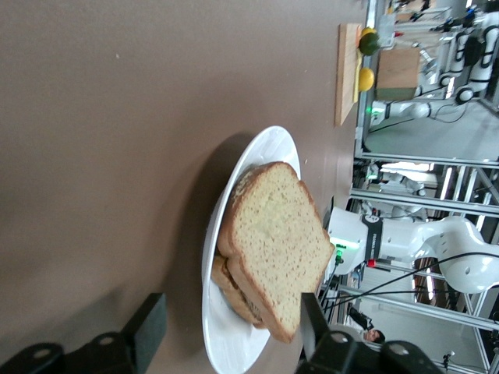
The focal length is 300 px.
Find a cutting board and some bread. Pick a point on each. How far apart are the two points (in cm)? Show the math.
Cutting board: pixel (347, 70), depth ≈ 78.9 cm
Bread: pixel (276, 247), depth ≈ 25.5 cm
Offset in the image plane ≈ 43.0 cm
Depth offset = 78.9 − 25.5 = 53.4 cm
Straight-line distance = √(offset in the image plane² + depth offset²) = √(43.0² + 53.4²) = 68.6 cm
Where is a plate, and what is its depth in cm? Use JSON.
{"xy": [235, 344], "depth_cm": 26.7}
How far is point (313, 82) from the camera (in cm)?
52.7
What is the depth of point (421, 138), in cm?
240.8
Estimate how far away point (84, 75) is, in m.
0.13
